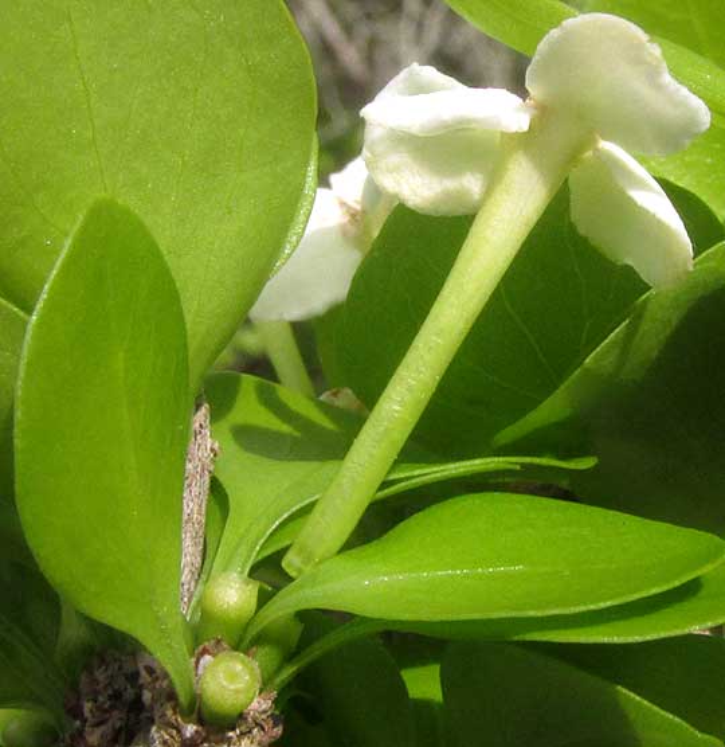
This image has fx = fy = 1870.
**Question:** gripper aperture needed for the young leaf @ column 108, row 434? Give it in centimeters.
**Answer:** 0.8

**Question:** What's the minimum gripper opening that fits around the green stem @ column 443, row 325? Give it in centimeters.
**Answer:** 0.2

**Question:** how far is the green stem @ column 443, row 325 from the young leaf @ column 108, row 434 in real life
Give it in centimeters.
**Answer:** 2.2

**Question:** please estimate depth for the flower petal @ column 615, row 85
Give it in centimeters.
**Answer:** 9.9

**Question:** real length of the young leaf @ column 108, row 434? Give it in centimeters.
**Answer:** 2.3

